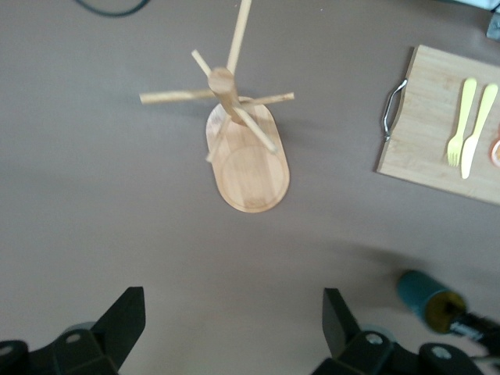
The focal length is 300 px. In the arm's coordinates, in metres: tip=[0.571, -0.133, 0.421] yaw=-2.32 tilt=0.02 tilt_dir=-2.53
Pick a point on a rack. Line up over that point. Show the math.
Rack: pixel (246, 155)
Where the gripper would land: (244, 203)
Offset right in the image ≈ 0.007 m
Offset up in the image ≈ 0.091 m
Image right, in the arm's axes = (cos(yaw), sin(yaw)) = (cos(-2.32), sin(-2.32)) = (-0.681, -0.732)
Image up, in the arm's axes = (-sin(yaw), cos(yaw)) = (0.732, -0.681)
Move = offset right × image right + offset up × image up = 0.007 × (-0.681, -0.732) + 0.091 × (0.732, -0.681) = (0.062, -0.067) m
New position = tip + move = (0.571, -0.133) + (0.062, -0.067) = (0.633, -0.200) m
Distance to move = √(0.062² + (-0.067)²) = 0.091 m
Already lined up (within 0.02 m)? 0.091 ≥ 0.02, so no
